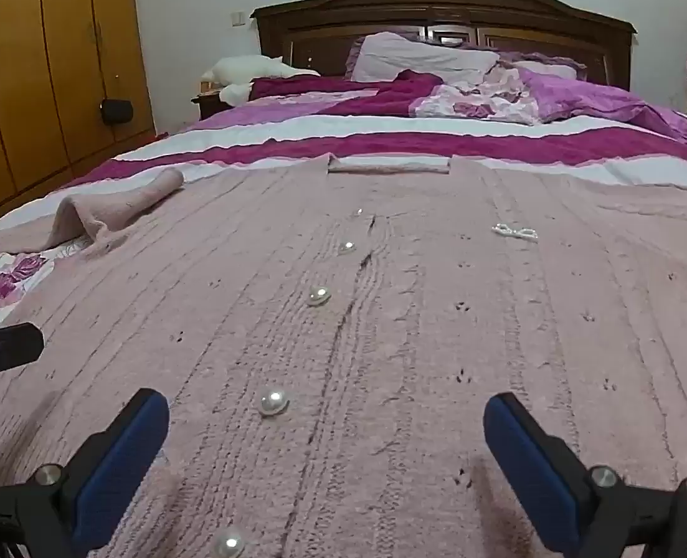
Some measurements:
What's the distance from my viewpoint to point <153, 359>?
The picture puts point <153, 359> at a depth of 17.4 cm.
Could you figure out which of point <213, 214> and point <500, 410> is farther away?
Between point <213, 214> and point <500, 410>, the object deeper in the scene is point <213, 214>.
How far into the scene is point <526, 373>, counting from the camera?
The scene depth at point <526, 373> is 15.2 cm.
